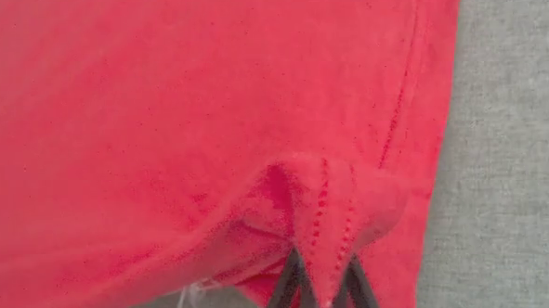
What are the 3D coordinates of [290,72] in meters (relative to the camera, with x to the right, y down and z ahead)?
(0.007, -0.033, 0.195)

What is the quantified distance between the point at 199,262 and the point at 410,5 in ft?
0.431

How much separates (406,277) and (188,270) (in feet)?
0.228

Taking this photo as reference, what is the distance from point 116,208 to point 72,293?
3.9 cm

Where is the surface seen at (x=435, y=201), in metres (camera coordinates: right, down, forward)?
(0.056, 0.016, 0.154)

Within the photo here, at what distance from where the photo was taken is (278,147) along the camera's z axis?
0.178 m

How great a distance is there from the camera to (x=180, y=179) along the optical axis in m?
0.193

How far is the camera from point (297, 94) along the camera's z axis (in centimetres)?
18.8

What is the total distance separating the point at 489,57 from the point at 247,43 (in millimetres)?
102

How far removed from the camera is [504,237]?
0.457 ft

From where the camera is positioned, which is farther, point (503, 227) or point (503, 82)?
point (503, 82)

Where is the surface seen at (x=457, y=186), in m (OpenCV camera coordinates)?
(0.063, 0.011, 0.153)

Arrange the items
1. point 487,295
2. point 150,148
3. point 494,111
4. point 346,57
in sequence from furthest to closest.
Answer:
1. point 150,148
2. point 346,57
3. point 494,111
4. point 487,295

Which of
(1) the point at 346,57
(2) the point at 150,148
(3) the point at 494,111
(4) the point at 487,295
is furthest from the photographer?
(2) the point at 150,148

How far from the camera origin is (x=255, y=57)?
0.682ft

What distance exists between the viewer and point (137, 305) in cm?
18.3

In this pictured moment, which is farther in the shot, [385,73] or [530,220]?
[385,73]

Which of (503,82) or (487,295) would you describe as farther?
(503,82)

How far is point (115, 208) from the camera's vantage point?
0.650 feet

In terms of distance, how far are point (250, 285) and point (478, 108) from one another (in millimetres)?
103

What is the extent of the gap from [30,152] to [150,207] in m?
0.088

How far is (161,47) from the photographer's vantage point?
23.7 cm

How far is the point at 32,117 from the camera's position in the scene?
9.91 inches
